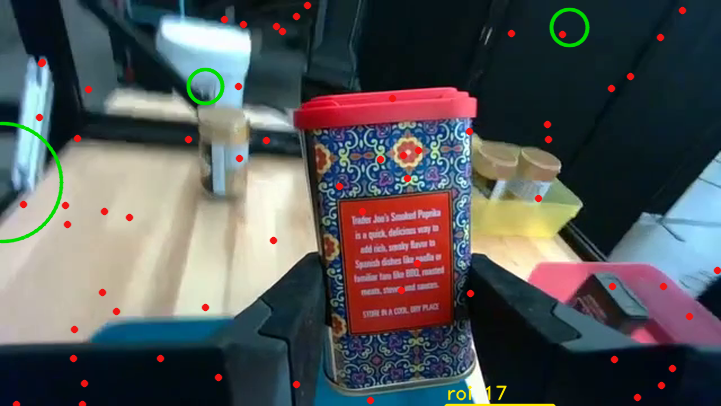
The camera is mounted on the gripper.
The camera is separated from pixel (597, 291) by 37.1 cm.
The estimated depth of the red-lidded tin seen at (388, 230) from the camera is 9.1 cm.
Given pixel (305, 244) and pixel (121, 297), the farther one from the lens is pixel (305, 244).
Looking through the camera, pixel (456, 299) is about 9.6 cm away.
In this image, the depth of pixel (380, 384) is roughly 10.0 cm.
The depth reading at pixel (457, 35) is 123.5 cm.
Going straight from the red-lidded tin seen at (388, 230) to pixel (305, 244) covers 36.5 cm.
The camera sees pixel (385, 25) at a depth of 134.0 cm.
